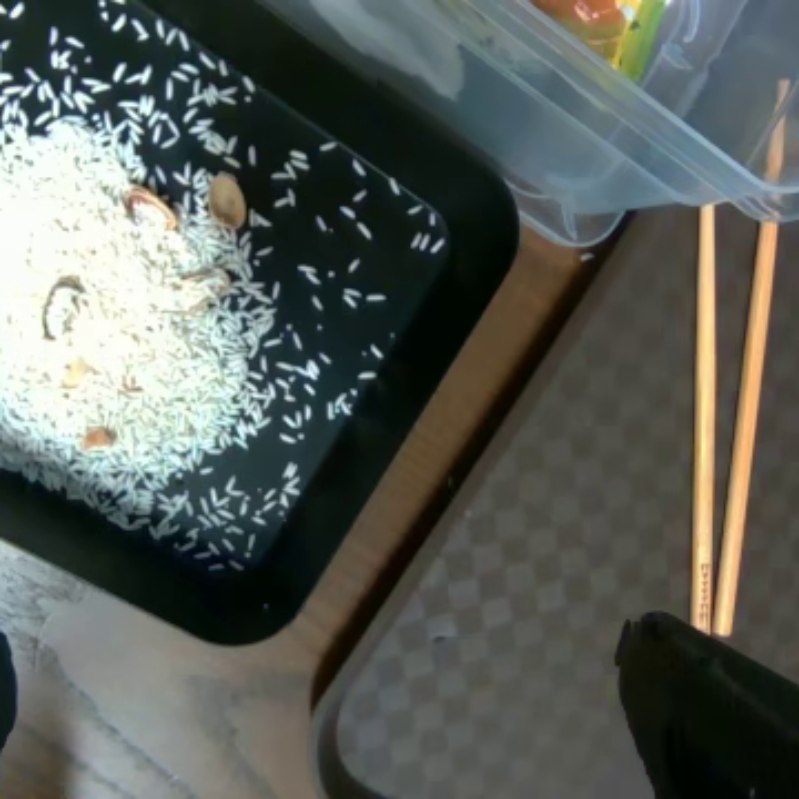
How long is a straight line from the fingertips to the black tray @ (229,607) in inches? Roughly is fine. Tell me briefly. -> It measures 7 inches.
